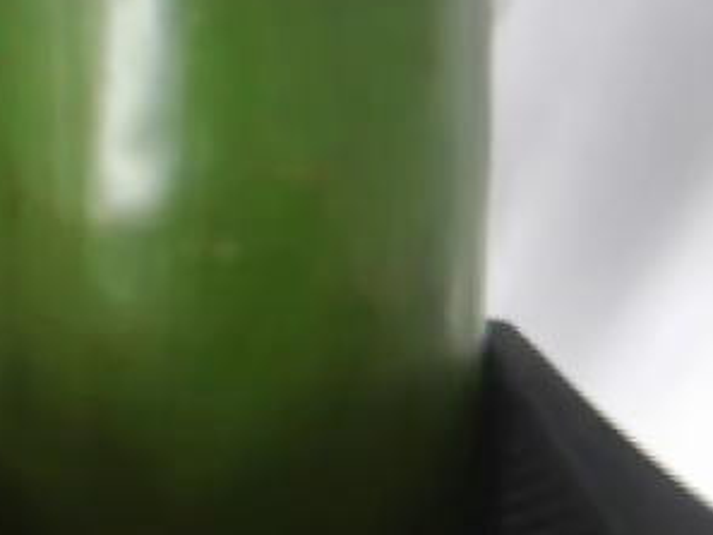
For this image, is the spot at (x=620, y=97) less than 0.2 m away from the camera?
no
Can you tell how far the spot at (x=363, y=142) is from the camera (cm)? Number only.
8.6
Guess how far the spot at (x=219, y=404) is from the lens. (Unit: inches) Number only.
3.4
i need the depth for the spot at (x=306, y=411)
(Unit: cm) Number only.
8.9
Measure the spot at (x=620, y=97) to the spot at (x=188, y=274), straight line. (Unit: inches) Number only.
10.4
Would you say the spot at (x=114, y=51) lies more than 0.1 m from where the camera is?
no
